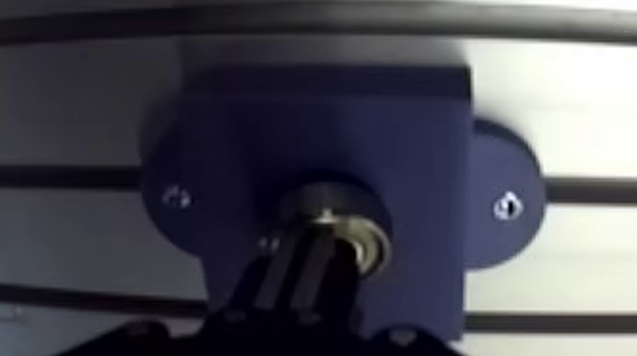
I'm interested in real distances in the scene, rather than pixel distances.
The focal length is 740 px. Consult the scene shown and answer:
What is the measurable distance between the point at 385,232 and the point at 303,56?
2.11 inches

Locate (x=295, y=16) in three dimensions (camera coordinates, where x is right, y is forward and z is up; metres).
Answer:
(-0.007, 0.200, 0.044)

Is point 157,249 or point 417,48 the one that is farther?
point 157,249

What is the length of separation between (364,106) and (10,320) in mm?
177

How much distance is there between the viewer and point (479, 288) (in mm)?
226

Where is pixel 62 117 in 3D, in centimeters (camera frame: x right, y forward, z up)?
(-8.1, 22.2, 1.9)

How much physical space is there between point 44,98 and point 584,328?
0.191 metres

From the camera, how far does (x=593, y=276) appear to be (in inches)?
8.54

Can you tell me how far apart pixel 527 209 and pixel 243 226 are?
3.07 inches

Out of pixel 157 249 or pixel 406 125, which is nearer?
pixel 406 125

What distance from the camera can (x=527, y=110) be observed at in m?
0.196

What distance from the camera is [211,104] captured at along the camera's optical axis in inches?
7.25

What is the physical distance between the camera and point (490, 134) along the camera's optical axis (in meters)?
0.194

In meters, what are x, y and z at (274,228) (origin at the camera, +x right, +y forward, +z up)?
(-0.011, 0.189, -0.013)

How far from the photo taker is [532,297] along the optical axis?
0.224 meters

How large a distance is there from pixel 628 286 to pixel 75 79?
7.26 inches

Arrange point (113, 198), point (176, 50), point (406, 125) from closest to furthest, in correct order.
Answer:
point (406, 125), point (176, 50), point (113, 198)

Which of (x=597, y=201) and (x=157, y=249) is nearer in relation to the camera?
(x=597, y=201)

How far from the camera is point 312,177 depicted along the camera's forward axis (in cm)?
18.8

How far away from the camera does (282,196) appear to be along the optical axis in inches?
7.55

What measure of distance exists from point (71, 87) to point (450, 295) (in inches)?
5.08

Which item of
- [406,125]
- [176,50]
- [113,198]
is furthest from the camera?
[113,198]

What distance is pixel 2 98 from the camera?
0.222 meters
